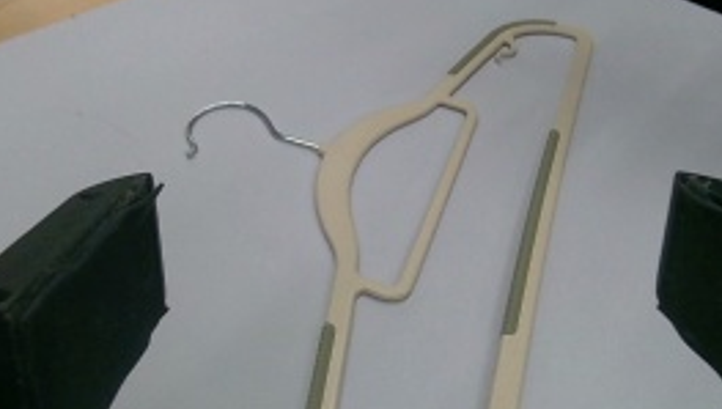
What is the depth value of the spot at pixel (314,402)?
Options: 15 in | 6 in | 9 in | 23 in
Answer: 9 in
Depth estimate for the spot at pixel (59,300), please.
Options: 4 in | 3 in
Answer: 3 in
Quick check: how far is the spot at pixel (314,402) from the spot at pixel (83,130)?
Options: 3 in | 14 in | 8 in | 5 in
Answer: 8 in
